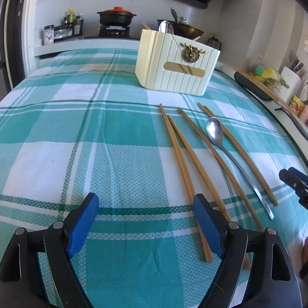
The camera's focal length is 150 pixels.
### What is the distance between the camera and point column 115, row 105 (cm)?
Its depth is about 21.7 centimeters.

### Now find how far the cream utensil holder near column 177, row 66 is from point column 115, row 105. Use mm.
They're about 148 millimeters apart.

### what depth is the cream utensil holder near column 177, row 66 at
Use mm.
250 millimeters.

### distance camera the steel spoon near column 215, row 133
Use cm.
The camera is 20.2 centimeters from the steel spoon near column 215, row 133.

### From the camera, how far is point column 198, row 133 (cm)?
Roughly 20.8 centimeters from the viewpoint.

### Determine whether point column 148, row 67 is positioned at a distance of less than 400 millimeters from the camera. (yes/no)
Yes

